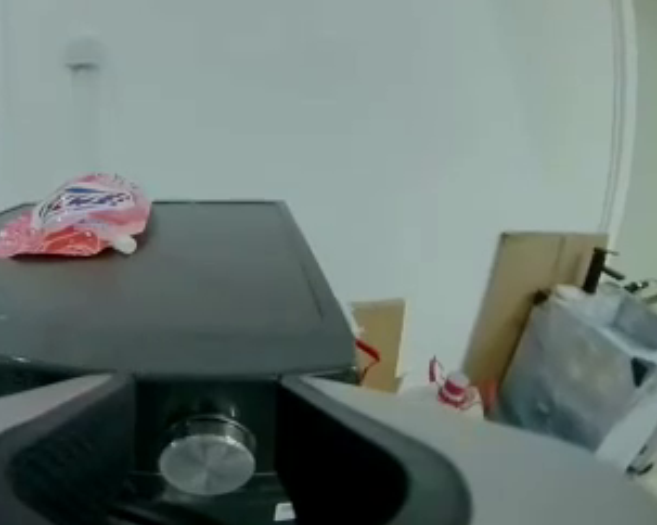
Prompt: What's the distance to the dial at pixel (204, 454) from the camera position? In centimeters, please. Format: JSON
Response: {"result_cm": 18.6}

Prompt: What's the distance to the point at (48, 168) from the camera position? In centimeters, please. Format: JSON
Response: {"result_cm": 69.5}

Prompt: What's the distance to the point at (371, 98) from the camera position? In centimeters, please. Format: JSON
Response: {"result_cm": 87.8}

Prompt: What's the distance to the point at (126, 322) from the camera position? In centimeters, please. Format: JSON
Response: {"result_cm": 22.3}

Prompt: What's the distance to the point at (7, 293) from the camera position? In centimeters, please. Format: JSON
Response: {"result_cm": 21.1}

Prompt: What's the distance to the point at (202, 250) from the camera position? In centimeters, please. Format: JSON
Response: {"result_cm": 38.2}

